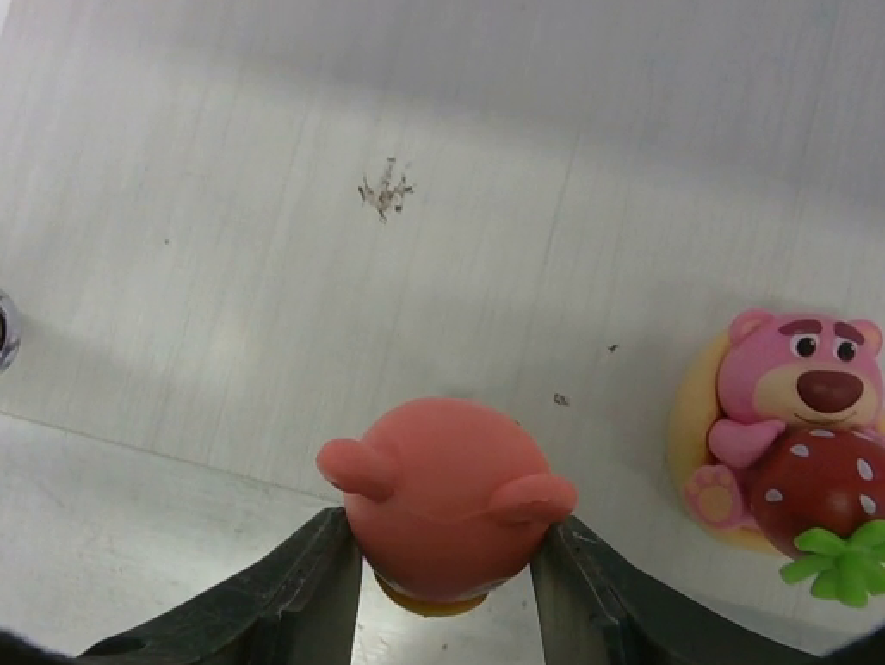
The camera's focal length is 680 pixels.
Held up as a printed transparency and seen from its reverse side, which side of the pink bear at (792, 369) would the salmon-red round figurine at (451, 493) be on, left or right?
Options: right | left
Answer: right
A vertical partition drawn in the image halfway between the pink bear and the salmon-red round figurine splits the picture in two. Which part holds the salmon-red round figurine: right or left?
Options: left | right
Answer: left
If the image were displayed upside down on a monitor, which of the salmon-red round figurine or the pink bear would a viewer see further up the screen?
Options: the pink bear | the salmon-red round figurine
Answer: the salmon-red round figurine
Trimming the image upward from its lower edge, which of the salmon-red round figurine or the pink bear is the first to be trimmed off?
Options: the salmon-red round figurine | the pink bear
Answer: the salmon-red round figurine
